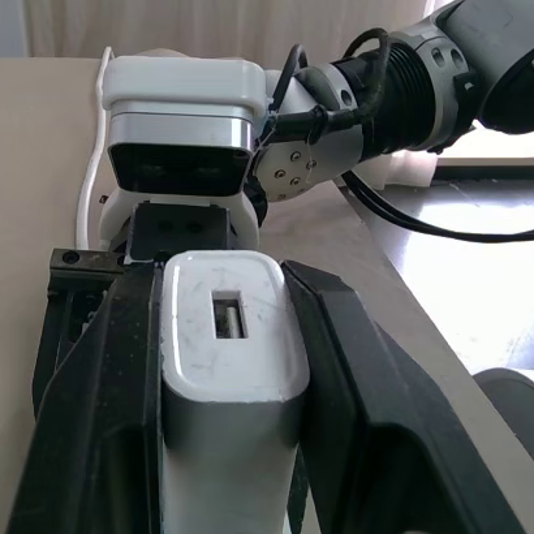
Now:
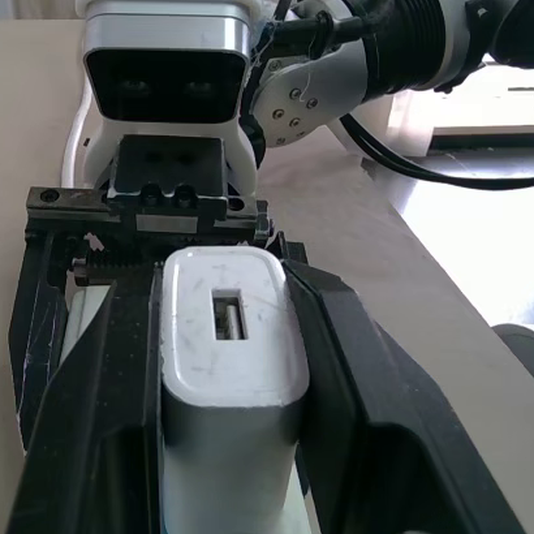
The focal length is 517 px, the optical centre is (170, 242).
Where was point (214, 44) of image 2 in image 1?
[222, 142]
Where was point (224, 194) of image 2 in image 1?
hidden
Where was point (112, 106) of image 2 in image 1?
[129, 182]
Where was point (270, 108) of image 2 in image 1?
[272, 169]
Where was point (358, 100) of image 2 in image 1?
[356, 161]
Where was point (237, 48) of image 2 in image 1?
[242, 145]
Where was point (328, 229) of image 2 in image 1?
hidden
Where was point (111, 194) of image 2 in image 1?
[127, 261]
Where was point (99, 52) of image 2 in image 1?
[122, 145]
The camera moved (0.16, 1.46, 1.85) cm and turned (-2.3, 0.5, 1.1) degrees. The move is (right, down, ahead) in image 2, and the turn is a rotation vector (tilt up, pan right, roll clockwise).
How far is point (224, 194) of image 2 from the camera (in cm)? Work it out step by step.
In image 1: hidden, so can't triangulate
Depth ≈ 14.4 cm
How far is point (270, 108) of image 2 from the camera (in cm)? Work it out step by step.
In image 1: (272, 169)
Lens distortion: small
With the camera's turn undone = (272, 169) rotated by (2.3, -0.5, -1.1) degrees = (266, 146)
Parallax in y = 146 − 108 = 38 px
Pixels from centre = 146 − 242 = -96 px
Depth = (focal length × move down − pixels from centre × move ahead) / parallax = (517 × 1.46 − (-96) × 1.85) / 38 = (754.82 − (-177.6)) / 38 = 932.42 / 38 = 24.5 cm
